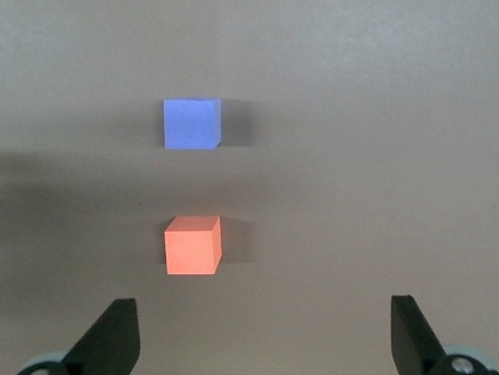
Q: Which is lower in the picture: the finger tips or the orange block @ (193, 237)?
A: The finger tips
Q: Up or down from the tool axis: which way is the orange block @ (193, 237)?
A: Down
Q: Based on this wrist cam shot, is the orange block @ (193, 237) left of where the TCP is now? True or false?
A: True
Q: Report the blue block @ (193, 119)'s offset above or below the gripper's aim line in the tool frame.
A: 0.053 m up
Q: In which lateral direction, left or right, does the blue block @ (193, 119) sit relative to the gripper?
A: Left
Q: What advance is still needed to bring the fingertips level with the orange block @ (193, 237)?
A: 0.380 m
